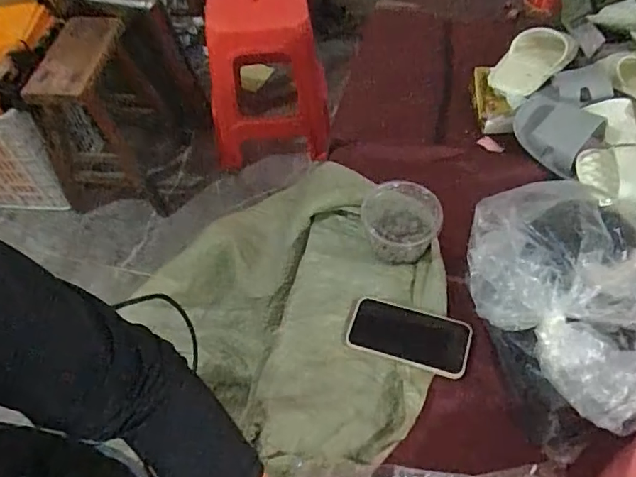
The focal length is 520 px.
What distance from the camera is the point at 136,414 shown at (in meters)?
0.37

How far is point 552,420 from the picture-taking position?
0.60m

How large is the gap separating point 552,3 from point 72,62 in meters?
1.17

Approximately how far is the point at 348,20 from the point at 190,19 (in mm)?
541

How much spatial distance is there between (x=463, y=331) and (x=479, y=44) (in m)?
0.81

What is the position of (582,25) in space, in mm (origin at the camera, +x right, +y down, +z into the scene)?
(519, -417, 1002)

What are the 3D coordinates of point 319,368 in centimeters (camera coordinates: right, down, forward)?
(0.2, 17.0, 68.2)

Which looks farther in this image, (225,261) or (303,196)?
(225,261)

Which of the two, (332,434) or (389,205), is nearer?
(332,434)

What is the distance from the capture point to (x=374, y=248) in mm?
764

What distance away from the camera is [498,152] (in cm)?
88.3

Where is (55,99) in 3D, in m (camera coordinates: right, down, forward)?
(-0.625, -0.331, 1.277)

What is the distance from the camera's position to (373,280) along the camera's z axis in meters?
0.74

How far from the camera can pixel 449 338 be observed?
0.69 metres

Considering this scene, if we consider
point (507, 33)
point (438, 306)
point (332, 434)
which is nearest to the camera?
point (332, 434)

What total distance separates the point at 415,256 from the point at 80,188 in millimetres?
1174

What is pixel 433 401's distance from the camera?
2.163ft

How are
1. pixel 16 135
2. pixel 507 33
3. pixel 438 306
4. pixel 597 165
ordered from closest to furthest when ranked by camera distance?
pixel 438 306
pixel 597 165
pixel 507 33
pixel 16 135

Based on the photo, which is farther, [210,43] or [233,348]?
[210,43]

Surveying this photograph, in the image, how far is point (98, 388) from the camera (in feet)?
1.20

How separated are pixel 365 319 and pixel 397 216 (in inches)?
6.42

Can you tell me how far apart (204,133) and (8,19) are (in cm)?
59.4

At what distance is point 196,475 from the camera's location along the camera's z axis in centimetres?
39.3
